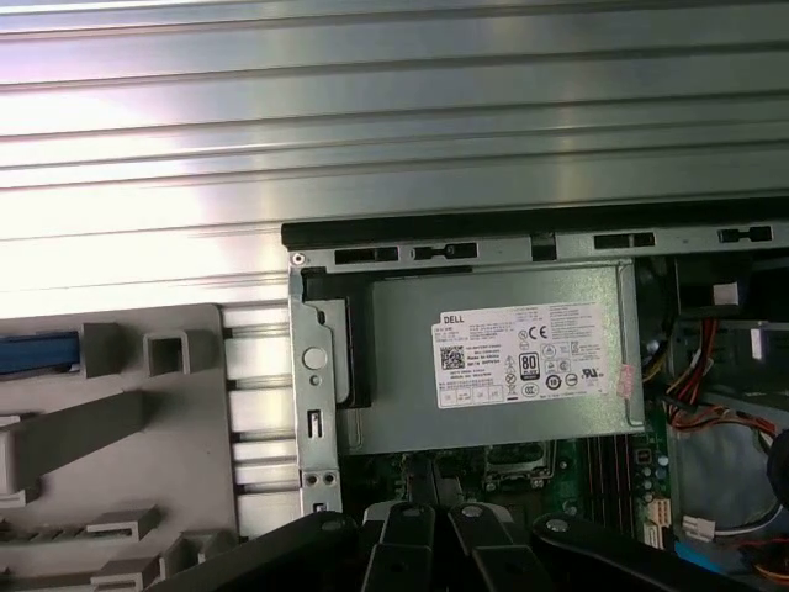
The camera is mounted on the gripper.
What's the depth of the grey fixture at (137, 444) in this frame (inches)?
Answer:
14.2 in.
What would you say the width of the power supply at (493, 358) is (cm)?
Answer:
7.8 cm.
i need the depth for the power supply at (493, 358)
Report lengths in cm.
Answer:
21.6 cm.
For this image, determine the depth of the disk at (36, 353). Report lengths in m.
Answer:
0.287 m.
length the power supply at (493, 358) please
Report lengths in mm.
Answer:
119 mm.
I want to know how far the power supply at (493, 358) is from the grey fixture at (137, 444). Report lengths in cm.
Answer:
28.8 cm.
